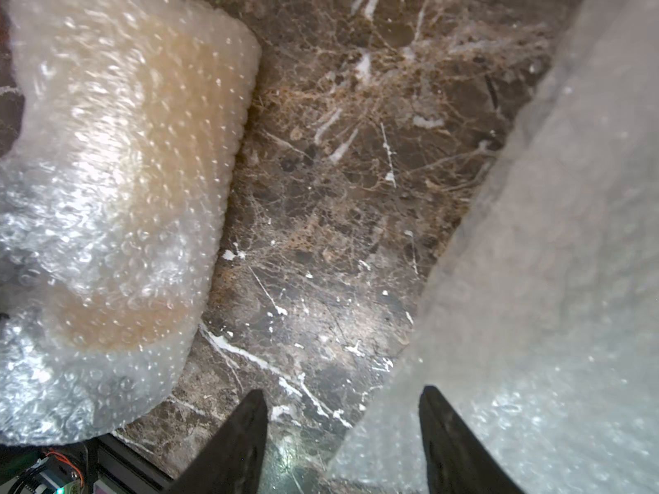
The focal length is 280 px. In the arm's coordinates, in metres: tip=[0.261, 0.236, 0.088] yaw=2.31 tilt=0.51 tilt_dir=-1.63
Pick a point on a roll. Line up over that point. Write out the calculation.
Roll: at (111, 192)
Going straight down, the gripper lands at: (391, 322)
Error right in the picture ≈ -0.124 m
Error up in the picture ≈ 0.070 m
Picture right, in the arm's axes = (cos(yaw), sin(yaw)) = (cos(2.31), sin(2.31)) = (-0.674, 0.739)
Picture up, in the arm's axes = (-sin(yaw), cos(yaw)) = (-0.739, -0.674)
Move = error right · picture right + error up · picture up = -0.124 · (-0.674, 0.739) + 0.070 · (-0.739, -0.674) = (0.032, -0.139) m
New position = tip + move = (0.261, 0.236) + (0.032, -0.139) = (0.293, 0.097) m
Length of the move = √(0.032² + (-0.139)²) = 0.143 m
Already lined up (within 0.02 m)? 0.143 ≥ 0.02, so no
